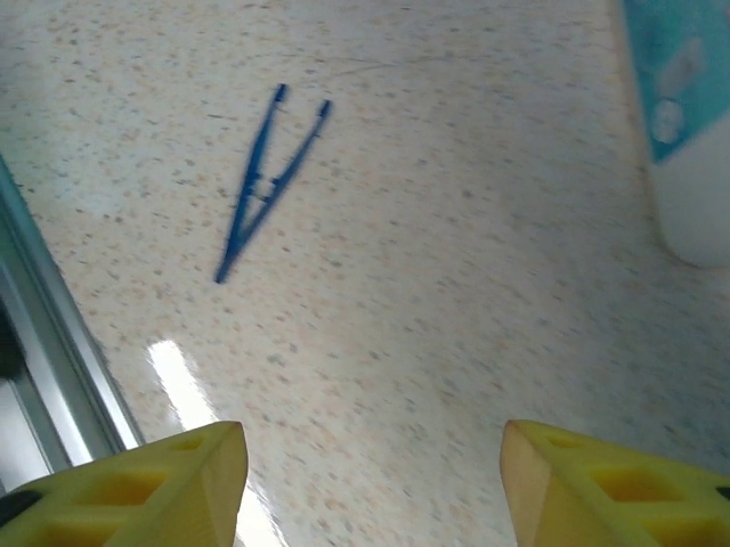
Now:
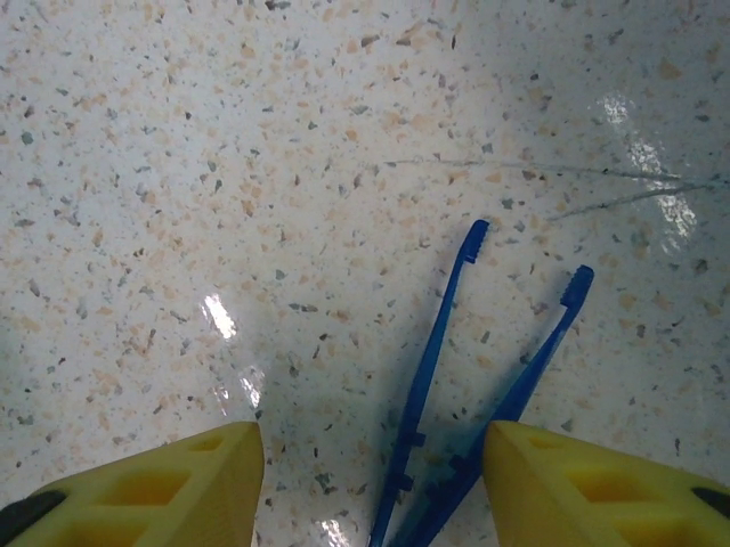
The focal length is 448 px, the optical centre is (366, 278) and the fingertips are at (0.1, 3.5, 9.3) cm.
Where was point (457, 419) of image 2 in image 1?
[274, 164]
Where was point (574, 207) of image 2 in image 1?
[336, 73]
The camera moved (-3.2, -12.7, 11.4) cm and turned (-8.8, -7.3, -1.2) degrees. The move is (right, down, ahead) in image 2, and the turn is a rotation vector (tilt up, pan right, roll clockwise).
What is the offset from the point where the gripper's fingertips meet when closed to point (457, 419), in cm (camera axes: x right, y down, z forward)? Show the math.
Match in image 1: (274, 164)
Lens distortion: small
Corrected for the turn = (274, 164) rotated by (8.8, 7.3, 1.2) degrees = (332, 88)
Parallax in y = 88 − 419 = -331 px
Pixels from centre = 88 − 278 = -190 px
Depth = (focal length × move down − pixels from centre × move ahead) / parallax = (448 × (-12.7) − (-190) × 11.4) / (-331) = (-5689.6 − (-2166)) / (-331) = -3523.6 / (-331) = 10.6 cm
Right of the camera = (x − centre x) × depth / focal length = (457 − 366) × 10.6 / 448 = 2.2 cm
Down from the camera = (y − centre y) × depth / focal length = (419 − 278) × 10.6 / 448 = 3.3 cm
From the fingertips = (right, down, depth) − fingertips = (2.2, 3.3, 10.6) − (0.1, 3.5, 9.3) = (2.1, -0.2, 1.3) cm
Would the fingertips close on that exact spot? maybe
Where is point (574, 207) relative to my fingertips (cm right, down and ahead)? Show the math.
Match in image 1: (336, 73)
Lens distortion: small
Corrected for the turn = (336, 73) rotated by (8.8, 7.3, 1.2) degrees = (399, -17)
Parallax in y = -17 − 207 = -224 px
Pixels from centre = -17 − 278 = -295 px
Depth = (focal length × move down − pixels from centre × move ahead) / parallax = (448 × (-12.7) − (-295) × 11.4) / (-224) = (-5689.6 − (-3363)) / (-224) = -2326.6 / (-224) = 10.4 cm
Right of the camera = (x − centre x) × depth / focal length = (574 − 366) × 10.4 / 448 = 4.8 cm
Down from the camera = (y − centre y) × depth / focal length = (207 − 278) × 10.4 / 448 = -1.6 cm
From the fingertips = (right, down, depth) − fingertips = (4.8, -1.6, 10.4) − (0.1, 3.5, 9.3) = (4.7, -5.1, 1.1) cm
Would the fingertips close on that exact spot? no
